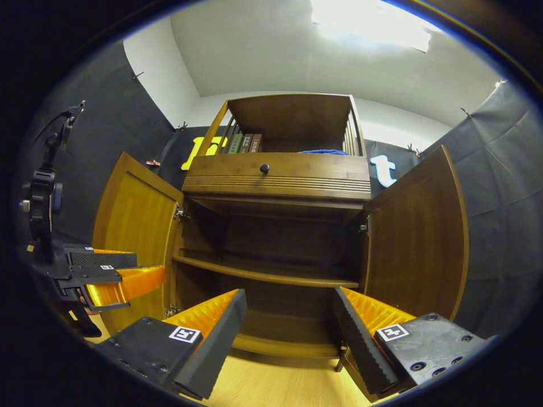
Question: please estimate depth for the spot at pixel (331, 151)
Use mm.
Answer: 576 mm

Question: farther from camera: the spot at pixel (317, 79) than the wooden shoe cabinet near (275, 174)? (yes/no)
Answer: Yes

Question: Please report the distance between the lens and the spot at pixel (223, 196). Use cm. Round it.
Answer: 52 cm

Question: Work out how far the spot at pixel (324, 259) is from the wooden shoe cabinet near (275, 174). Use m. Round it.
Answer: 0.47 m

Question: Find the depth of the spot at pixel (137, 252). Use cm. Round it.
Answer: 35 cm

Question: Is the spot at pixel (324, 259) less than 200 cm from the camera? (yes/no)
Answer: Yes

